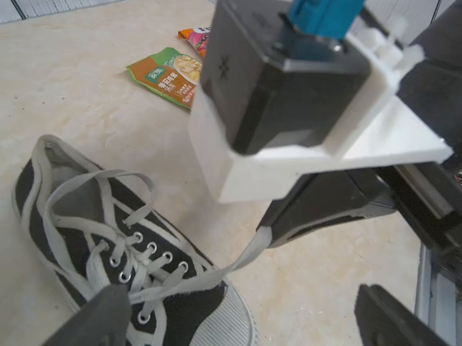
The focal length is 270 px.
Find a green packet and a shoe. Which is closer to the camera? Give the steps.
Green packet: pixel (168, 72), depth ≈ 42.2 cm
Shoe: pixel (102, 240), depth ≈ 18.7 cm
Compare the depths: 18.7 < 42.2
Closer to the camera: shoe
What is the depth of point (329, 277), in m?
0.284
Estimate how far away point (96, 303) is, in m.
0.078
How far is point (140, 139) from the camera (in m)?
0.338
